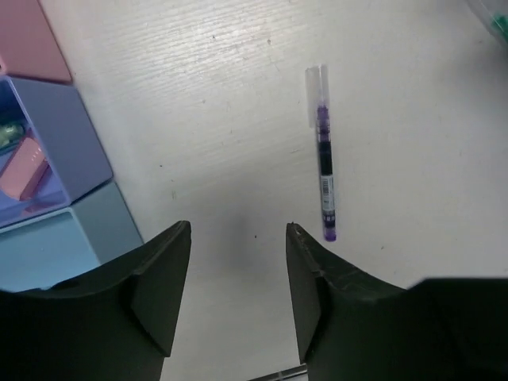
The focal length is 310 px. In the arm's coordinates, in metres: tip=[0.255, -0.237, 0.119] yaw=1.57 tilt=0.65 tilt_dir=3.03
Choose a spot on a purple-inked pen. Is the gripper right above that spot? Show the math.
Purple-inked pen: pixel (325, 171)
Spot straight below the gripper: (231, 183)
Gap right in the image: about 0.074 m
Gap up in the image: about 0.011 m
Image right, in the arm's axes = (cos(yaw), sin(yaw)) = (cos(1.57), sin(1.57)) = (0.001, 1.000)
Image up, in the arm's axes = (-sin(yaw), cos(yaw)) = (-1.000, 0.001)
Move = gap right * image right + gap up * image up = 0.074 * (0.001, 1.000) + 0.011 * (-1.000, 0.001) = (-0.011, 0.074) m
Target = tip + move = (0.255, -0.237) + (-0.011, 0.074) = (0.244, -0.163) m
Distance to move = sqrt((-0.011)^2 + 0.074^2) = 0.075 m
Lined up (within 0.02 m)? 0.075 >= 0.02, so no
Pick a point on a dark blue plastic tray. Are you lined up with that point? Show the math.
Dark blue plastic tray: pixel (64, 134)
Spot straight below the gripper: (231, 183)
Gap right in the image: about -0.104 m
Gap up in the image: about 0.042 m
Image right, in the arm's axes = (cos(yaw), sin(yaw)) = (cos(1.57), sin(1.57)) = (0.001, 1.000)
Image up, in the arm's axes = (-sin(yaw), cos(yaw)) = (-1.000, 0.001)
Move = gap right * image right + gap up * image up = -0.104 * (0.001, 1.000) + 0.042 * (-1.000, 0.001) = (-0.042, -0.104) m
Target = tip + move = (0.255, -0.237) + (-0.042, -0.104) = (0.213, -0.341) m
Distance to move = sqrt((-0.042)^2 + (-0.104)^2) = 0.112 m
Lined up (within 0.02 m)? 0.112 >= 0.02, so no
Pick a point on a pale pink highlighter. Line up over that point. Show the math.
Pale pink highlighter: pixel (24, 166)
Spot straight below the gripper: (231, 183)
Gap right in the image: about -0.152 m
Gap up in the image: about 0.018 m
Image right, in the arm's axes = (cos(yaw), sin(yaw)) = (cos(1.57), sin(1.57)) = (0.001, 1.000)
Image up, in the arm's axes = (-sin(yaw), cos(yaw)) = (-1.000, 0.001)
Move = gap right * image right + gap up * image up = -0.152 * (0.001, 1.000) + 0.018 * (-1.000, 0.001) = (-0.018, -0.152) m
Target = tip + move = (0.255, -0.237) + (-0.018, -0.152) = (0.237, -0.389) m
Distance to move = sqrt((-0.018)^2 + (-0.152)^2) = 0.153 m
Lined up already (within 0.02 m)? 0.153 >= 0.02, so no
